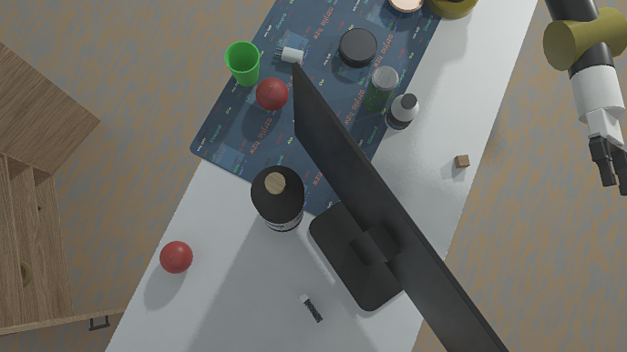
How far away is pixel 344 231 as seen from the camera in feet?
3.251

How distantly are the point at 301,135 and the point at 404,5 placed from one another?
0.423 meters

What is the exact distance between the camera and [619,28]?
0.797 metres

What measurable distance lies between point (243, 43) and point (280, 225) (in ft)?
1.288

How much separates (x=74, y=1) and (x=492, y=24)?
183.4 centimetres

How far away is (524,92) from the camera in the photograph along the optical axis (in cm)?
206.2

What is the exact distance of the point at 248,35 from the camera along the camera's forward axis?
2.084 m

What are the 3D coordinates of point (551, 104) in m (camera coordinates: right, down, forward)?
(1.020, -0.309, 2.054)

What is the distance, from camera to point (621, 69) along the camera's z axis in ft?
6.877

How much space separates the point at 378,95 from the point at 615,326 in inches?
61.53

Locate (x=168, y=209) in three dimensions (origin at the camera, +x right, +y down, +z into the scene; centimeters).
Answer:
(-58.4, 13.5, 191.5)

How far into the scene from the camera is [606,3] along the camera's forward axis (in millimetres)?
2163

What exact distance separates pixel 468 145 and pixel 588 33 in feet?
1.074

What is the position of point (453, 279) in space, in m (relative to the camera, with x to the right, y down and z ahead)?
(0.169, 0.125, 0.584)

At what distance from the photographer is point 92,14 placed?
2.086m

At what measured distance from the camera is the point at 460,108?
1.065 metres

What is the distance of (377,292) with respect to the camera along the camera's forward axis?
967mm
